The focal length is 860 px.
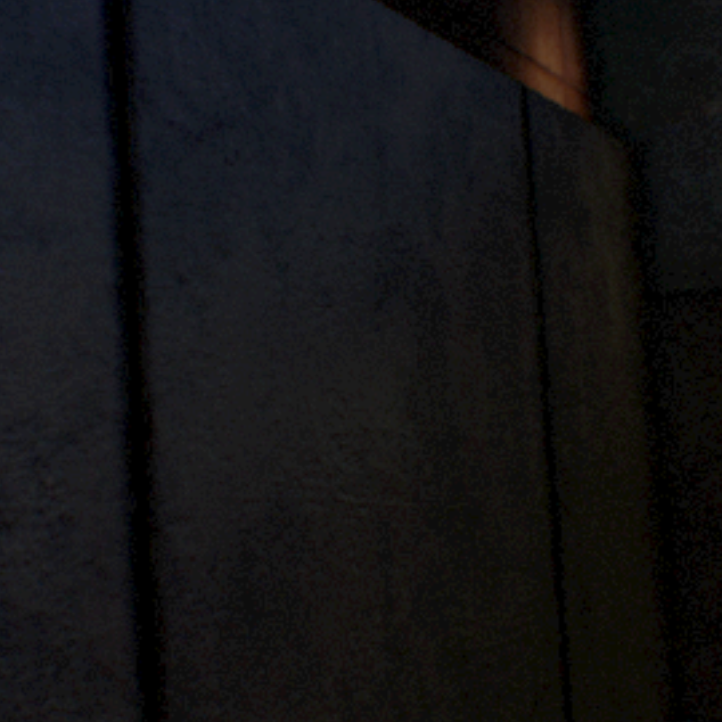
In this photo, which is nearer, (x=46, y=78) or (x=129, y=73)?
(x=46, y=78)

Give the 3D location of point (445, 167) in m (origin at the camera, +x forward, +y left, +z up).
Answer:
(1.26, -0.13, 0.29)

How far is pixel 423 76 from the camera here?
4.02ft

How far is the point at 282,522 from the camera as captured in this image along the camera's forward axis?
92cm

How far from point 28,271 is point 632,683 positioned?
1.60m

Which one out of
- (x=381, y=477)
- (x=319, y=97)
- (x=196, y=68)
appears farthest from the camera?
(x=381, y=477)

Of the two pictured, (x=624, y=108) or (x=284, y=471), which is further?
(x=624, y=108)

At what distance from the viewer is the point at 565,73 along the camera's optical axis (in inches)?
78.7

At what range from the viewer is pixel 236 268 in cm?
88

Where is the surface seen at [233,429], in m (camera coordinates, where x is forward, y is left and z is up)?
(0.87, 0.13, -0.07)

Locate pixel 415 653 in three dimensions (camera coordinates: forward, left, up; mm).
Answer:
(1125, -72, -377)

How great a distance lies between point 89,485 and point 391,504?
1.52 feet

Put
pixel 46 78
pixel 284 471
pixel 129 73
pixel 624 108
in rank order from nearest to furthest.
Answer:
1. pixel 46 78
2. pixel 129 73
3. pixel 284 471
4. pixel 624 108

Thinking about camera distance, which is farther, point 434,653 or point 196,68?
point 434,653

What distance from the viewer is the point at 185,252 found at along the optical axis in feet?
2.70

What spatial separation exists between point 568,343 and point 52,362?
1141 millimetres

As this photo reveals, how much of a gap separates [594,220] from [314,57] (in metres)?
0.98

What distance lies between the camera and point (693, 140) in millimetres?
1993

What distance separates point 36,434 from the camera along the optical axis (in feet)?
2.24

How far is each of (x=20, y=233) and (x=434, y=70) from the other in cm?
76

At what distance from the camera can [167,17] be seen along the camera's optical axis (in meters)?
0.82

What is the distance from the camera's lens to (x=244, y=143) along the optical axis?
2.95 ft

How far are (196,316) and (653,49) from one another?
5.42 feet
